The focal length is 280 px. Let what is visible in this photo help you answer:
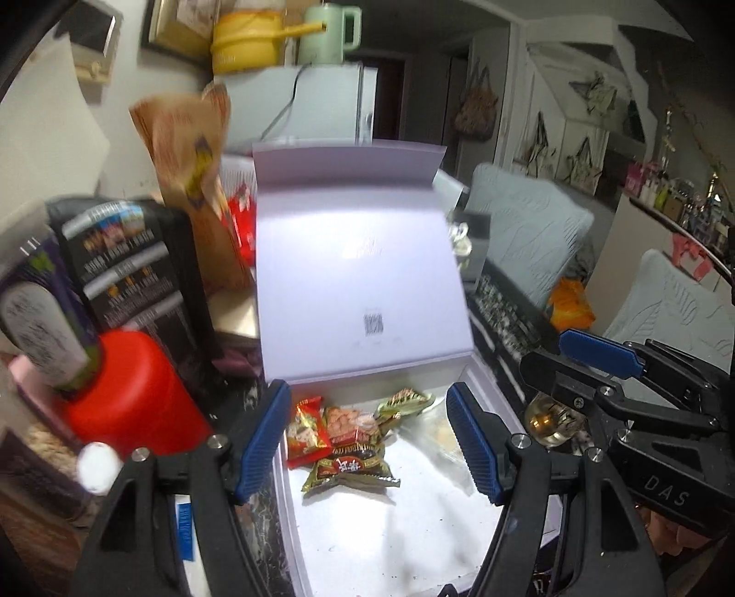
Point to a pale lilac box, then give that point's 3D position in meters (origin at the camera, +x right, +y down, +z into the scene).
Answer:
(391, 528), at (0.022, 0.191, 0.193)

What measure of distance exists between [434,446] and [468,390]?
0.19 metres

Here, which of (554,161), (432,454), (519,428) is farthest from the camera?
(554,161)

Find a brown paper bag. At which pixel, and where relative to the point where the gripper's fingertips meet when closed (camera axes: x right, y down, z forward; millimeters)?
(198, 184), offset (-134, -136, 50)

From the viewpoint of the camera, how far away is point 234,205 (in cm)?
36.8

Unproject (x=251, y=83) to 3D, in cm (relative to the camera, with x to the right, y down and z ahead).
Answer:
(-33.3, -66.5, 57.3)

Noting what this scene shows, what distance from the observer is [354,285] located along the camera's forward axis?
0.928 ft

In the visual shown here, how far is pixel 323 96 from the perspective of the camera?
65.8 centimetres

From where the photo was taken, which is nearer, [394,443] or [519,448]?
[519,448]

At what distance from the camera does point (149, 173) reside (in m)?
0.43

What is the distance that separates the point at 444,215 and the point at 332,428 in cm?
27.2

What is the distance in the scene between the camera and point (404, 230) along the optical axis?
30.9 centimetres

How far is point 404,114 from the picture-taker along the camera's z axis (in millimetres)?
2966

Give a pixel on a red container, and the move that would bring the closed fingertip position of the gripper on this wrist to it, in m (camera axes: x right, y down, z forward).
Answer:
(133, 395), offset (-0.139, 0.016, -0.009)

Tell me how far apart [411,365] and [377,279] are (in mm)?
94

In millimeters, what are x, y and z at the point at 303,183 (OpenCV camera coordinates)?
(-72, -149, 300)

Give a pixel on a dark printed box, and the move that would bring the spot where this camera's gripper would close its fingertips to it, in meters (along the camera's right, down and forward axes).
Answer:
(133, 267), offset (-0.192, -0.071, 0.043)

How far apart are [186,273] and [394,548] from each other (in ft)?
1.01

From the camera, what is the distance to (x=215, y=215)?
207 mm

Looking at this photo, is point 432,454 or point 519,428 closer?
point 519,428

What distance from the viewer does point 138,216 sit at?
6.58 inches
